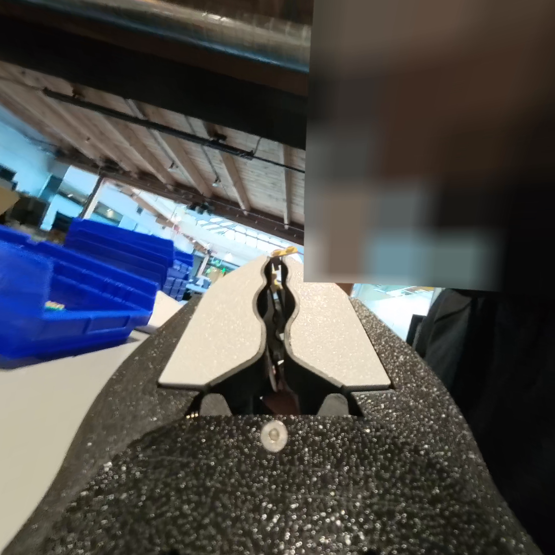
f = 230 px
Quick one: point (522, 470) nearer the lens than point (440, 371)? yes
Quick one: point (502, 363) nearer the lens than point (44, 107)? yes
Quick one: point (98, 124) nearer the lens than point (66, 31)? no
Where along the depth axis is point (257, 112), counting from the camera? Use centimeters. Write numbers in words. two hundred seventeen centimetres
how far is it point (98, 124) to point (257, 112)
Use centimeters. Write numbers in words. four hundred eighty-two centimetres
